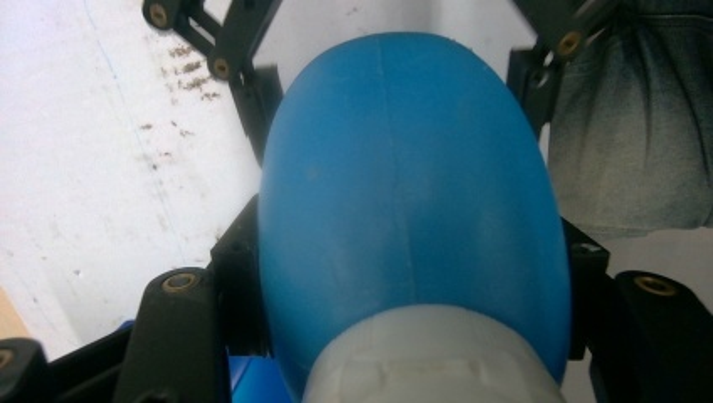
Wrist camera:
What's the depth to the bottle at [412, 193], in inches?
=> 2.8 inches.
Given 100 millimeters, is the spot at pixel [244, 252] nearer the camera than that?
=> Yep.
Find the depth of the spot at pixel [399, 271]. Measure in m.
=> 0.068 meters.
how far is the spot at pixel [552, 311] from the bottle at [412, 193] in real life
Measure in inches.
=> 1.4 inches.
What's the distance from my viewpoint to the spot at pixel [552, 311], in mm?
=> 70 millimeters.
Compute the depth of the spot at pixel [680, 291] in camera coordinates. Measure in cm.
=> 7.0 centimeters.
